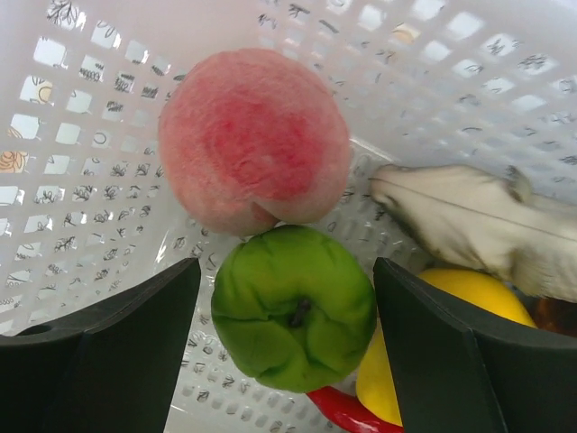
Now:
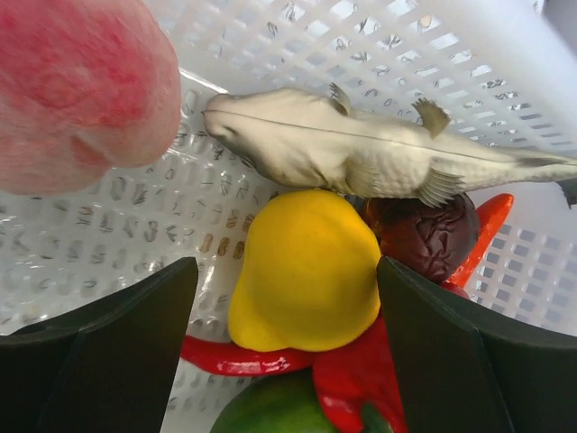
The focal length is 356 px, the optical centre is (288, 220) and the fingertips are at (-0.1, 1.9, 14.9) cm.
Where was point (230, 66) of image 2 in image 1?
[403, 140]
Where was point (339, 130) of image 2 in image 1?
[510, 218]
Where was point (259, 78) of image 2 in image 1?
[431, 152]
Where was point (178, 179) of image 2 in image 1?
[337, 232]
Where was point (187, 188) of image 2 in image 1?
[345, 242]
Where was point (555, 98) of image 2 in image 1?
out of view
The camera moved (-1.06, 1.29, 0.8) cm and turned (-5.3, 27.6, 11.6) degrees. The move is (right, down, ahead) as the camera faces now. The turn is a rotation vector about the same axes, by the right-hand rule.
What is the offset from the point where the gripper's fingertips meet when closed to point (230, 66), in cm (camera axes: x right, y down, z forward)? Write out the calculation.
Match in image 1: (403, 140)
Lens distortion: small
With the camera's turn undone = (403, 140) rotated by (5.3, -27.6, -11.6) degrees = (207, 102)
Shift in y = 102 - 66 = 36 px
Pixels from centre = 102 - 220 = -118 px
Depth = (focal length × move down - pixels from centre × move ahead) / shift = (356 × 1.29 - (-118) × 0.8) / 36 = (459.24 - (-94.4)) / 36 = 553.64 / 36 = 15.4 cm
Right of the camera = (x - centre x) × depth / focal length = (230 - 288) × 15.4 / 356 = -2.5 cm
Down from the camera = (y - centre y) × depth / focal length = (66 - 220) × 15.4 / 356 = -6.7 cm
Offset = (right, down, depth) - fingertips = (-2.5, -6.7, 15.4) - (-0.1, 1.9, 14.9) = (-2.4, -8.6, 0.5) cm
Between the fingers? no
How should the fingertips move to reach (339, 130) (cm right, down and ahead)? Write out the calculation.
Match in image 1: (510, 218)
Lens distortion: small
With the camera's turn undone = (510, 218) rotated by (5.3, -27.6, -11.6) degrees = (310, 165)
Shift in y = 165 - 130 = 35 px
Pixels from centre = 165 - 220 = -55 px
Depth = (focal length × move down - pixels from centre × move ahead) / shift = (356 × 1.29 - (-55) × 0.8) / 35 = (459.24 - (-44)) / 35 = 503.24 / 35 = 14.4 cm
Right of the camera = (x - centre x) × depth / focal length = (339 - 288) × 14.4 / 356 = 2.1 cm
Down from the camera = (y - centre y) × depth / focal length = (130 - 220) × 14.4 / 356 = -3.6 cm
Offset = (right, down, depth) - fingertips = (2.1, -3.6, 14.4) - (-0.1, 1.9, 14.9) = (2.2, -5.5, -0.5) cm
Between the fingers? no
